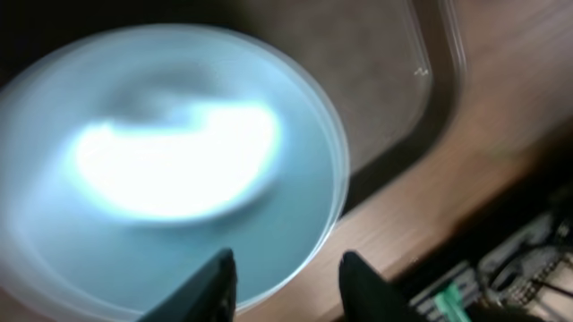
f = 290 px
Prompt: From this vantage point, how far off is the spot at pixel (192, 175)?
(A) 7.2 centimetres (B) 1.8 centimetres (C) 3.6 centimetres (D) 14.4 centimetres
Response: D

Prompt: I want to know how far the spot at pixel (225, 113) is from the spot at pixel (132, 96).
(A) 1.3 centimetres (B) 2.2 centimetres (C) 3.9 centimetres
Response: C

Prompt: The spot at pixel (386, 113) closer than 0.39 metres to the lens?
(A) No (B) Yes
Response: B

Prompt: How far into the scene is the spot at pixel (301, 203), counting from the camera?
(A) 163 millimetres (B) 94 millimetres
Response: A

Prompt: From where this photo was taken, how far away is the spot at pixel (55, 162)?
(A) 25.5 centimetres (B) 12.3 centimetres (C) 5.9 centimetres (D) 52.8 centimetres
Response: B

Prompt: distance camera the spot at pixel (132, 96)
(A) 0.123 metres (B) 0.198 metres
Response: A

